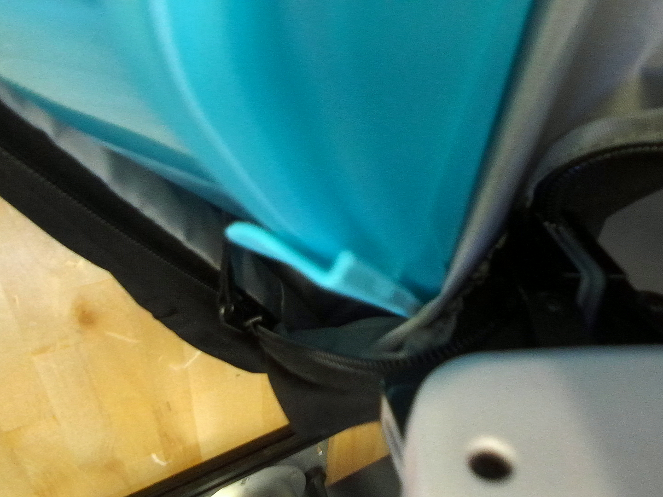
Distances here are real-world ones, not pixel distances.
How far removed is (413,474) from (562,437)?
23mm

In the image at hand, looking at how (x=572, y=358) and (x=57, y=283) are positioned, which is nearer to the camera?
(x=572, y=358)

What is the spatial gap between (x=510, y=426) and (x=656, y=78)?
11.8 centimetres

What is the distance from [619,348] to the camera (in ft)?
0.299

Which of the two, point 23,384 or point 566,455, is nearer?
point 566,455

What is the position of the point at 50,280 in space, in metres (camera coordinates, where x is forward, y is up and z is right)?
(0.273, -0.017, -0.154)

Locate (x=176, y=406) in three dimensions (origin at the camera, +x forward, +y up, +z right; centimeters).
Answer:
(37.5, -12.0, -11.8)

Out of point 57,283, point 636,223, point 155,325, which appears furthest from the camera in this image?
point 636,223

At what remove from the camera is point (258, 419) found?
0.436m

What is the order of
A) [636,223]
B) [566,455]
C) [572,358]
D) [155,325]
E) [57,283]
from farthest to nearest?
[636,223] → [155,325] → [57,283] → [572,358] → [566,455]

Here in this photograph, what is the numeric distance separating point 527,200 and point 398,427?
0.272 feet

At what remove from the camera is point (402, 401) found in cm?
10.3

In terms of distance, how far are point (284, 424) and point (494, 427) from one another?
0.412 metres

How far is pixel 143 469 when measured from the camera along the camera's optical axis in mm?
396

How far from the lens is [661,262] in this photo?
52.9cm

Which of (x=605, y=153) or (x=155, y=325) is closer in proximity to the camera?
(x=605, y=153)

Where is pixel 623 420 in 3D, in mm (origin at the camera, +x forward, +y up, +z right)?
(71, -26, 44)

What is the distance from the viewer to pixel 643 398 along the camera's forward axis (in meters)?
0.075

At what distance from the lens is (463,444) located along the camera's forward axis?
0.237ft

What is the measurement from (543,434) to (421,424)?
0.019 metres

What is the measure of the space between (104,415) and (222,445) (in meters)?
0.121

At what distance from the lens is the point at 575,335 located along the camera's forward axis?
107 millimetres

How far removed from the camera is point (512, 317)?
0.130 m
